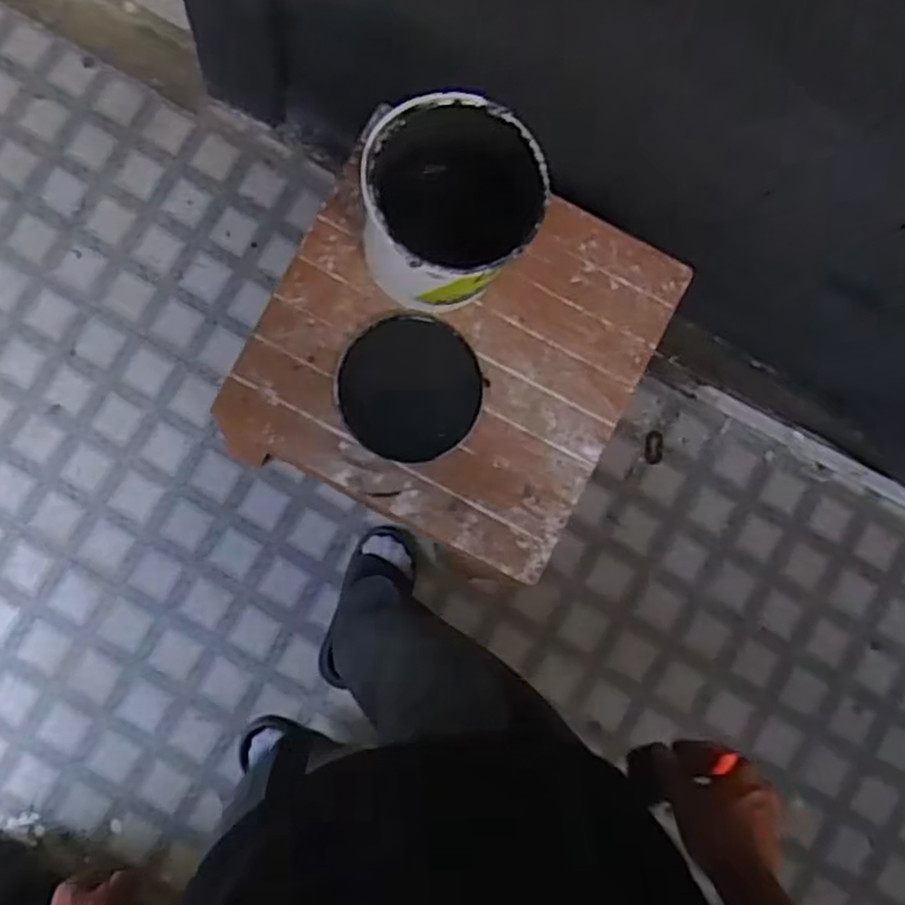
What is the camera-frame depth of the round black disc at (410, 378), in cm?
95.6
